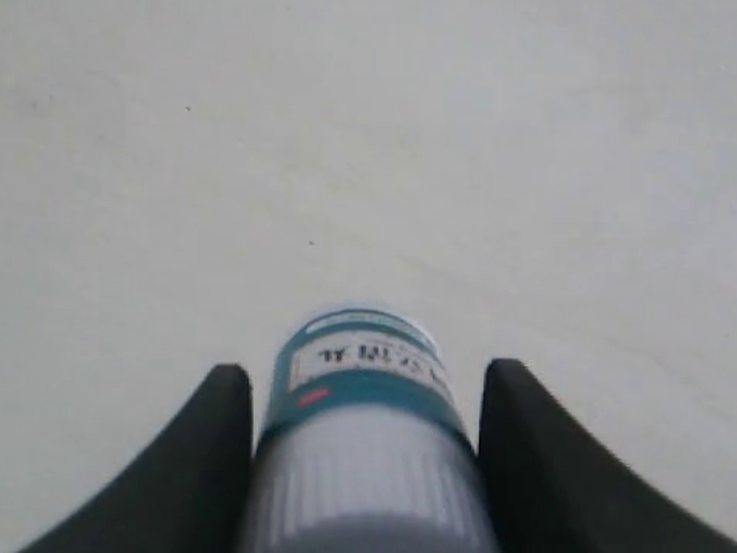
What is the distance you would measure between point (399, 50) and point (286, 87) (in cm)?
3.6

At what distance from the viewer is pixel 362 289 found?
0.255 metres

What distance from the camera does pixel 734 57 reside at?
0.230 m

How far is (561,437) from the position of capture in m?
0.090

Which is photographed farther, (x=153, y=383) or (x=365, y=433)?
(x=153, y=383)

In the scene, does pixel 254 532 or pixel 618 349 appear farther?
pixel 618 349

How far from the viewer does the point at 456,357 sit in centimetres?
26.5

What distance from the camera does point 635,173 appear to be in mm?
244

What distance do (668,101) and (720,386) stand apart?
0.105 m

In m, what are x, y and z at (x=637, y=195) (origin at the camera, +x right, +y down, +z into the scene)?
(0.087, -0.026, 0.246)

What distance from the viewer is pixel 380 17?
0.223m

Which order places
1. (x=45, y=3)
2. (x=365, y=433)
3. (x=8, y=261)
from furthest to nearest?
1. (x=8, y=261)
2. (x=45, y=3)
3. (x=365, y=433)

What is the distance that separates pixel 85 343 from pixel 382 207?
4.33 inches

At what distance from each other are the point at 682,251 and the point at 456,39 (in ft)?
0.339

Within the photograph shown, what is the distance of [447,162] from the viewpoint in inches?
9.48

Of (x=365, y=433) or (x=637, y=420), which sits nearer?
(x=365, y=433)

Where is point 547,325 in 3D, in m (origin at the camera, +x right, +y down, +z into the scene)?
(0.061, 0.016, 0.262)

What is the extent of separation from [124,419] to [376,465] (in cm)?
20.2

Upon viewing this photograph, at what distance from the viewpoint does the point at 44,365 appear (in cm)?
26.2

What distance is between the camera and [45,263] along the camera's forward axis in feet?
0.820

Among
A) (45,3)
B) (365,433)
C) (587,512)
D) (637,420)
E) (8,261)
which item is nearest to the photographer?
(587,512)

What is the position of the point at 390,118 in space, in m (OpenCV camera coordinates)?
(0.007, -0.050, 0.235)

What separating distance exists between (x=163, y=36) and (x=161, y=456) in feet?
0.559
